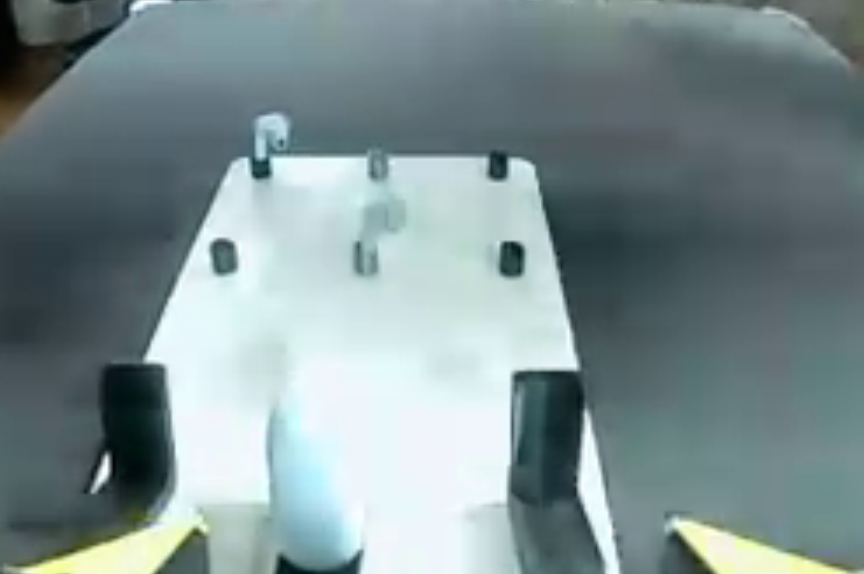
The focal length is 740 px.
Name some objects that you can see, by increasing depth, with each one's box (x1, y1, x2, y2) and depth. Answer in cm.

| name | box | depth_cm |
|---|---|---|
| light blue bottle | [266, 388, 364, 574] | 16.0 |
| black plastic bracket | [14, 364, 175, 550] | 19.7 |

